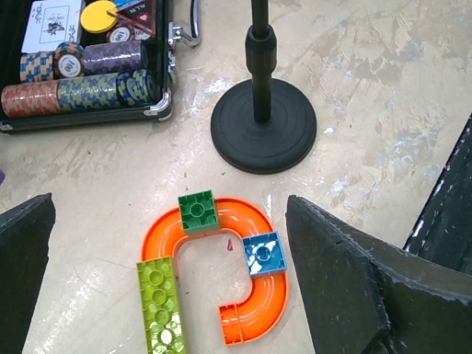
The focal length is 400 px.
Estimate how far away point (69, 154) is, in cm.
44.6
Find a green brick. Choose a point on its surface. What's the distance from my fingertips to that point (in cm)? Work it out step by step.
Where the fingertips would meet: at (169, 202), depth ≈ 14.8 cm
Green brick: at (156, 269), depth ≈ 34.7 cm
Forward = object depth - fingertip depth = 34.7 - 14.8 = 19.9 cm
Right of the fingertips ≈ -2.2 cm
Down from the fingertips ≈ 9.2 cm
Straight-line distance = √(forward² + right² + down²) = √(19.9² + (-2.2)² + 9.2²) = 22.0 cm
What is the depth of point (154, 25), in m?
0.49
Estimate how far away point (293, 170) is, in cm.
39.5
